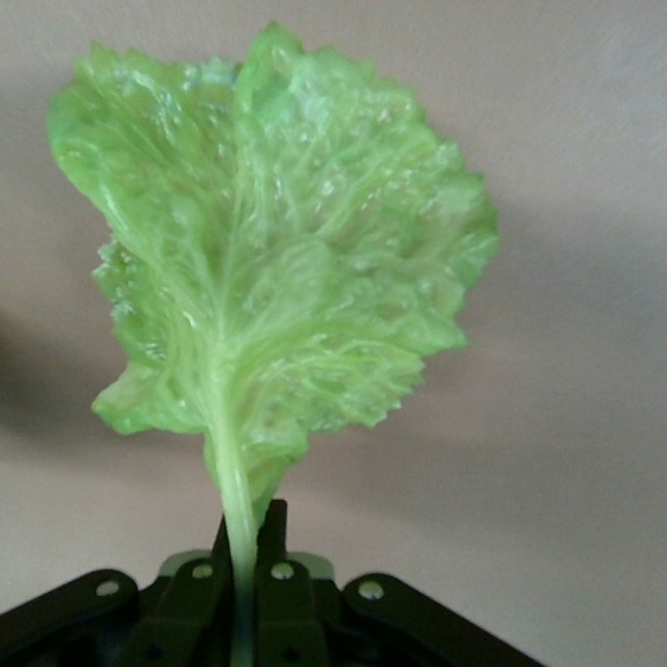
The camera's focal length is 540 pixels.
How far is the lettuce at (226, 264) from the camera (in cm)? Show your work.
True size ≈ 12.4 cm
Opposite edges: (48, 115), (394, 405)
Apparent size = √((394 − 48)² + (405 − 115)²) = 451 px
Depth = focal length × true size ÷ apparent size = 540 × 12.4 ÷ 451 = 14.8 cm
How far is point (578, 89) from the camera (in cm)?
16.2
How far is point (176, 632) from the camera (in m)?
0.092
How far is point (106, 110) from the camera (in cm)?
13.7
